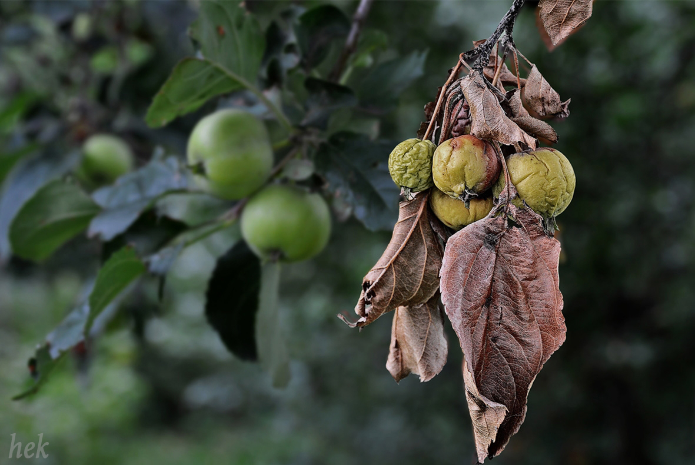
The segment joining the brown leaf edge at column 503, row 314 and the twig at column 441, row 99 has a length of 67 mm.
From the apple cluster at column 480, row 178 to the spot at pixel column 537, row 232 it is 22 mm.
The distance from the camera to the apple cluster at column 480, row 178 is 242 mm.
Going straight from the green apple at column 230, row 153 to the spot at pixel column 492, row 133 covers 187 mm.
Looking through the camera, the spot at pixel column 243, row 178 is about 413 mm away.
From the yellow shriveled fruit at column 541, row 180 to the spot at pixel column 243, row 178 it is 205 mm.
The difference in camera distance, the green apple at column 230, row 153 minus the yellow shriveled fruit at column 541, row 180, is 163 mm.
